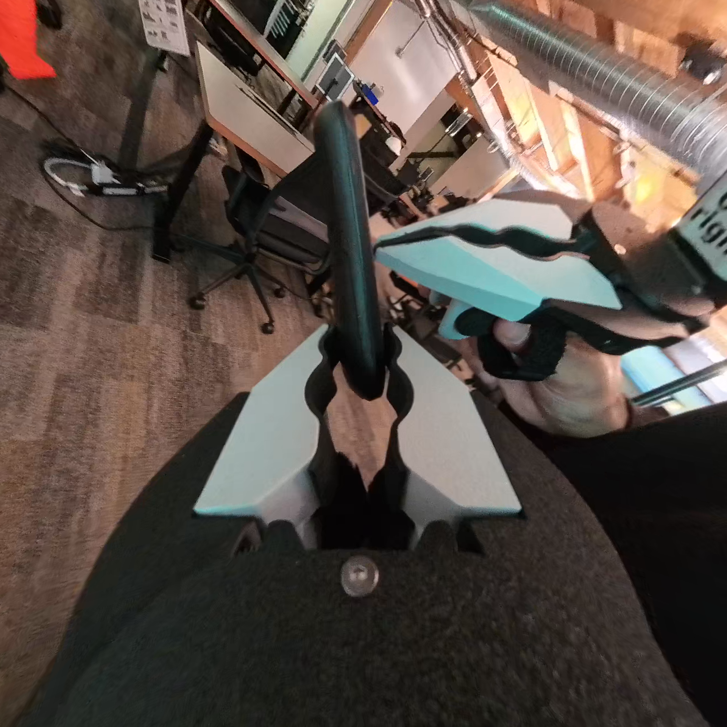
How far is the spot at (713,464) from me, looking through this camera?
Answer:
Depth: 19cm.
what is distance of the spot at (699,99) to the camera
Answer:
About 222cm from the camera.
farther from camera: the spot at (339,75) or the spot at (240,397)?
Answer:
I think the spot at (339,75).
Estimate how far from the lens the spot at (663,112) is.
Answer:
Approximately 237cm.
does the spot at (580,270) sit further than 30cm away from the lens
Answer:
no
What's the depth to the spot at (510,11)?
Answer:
About 344cm from the camera.
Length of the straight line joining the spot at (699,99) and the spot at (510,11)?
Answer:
251cm or so.
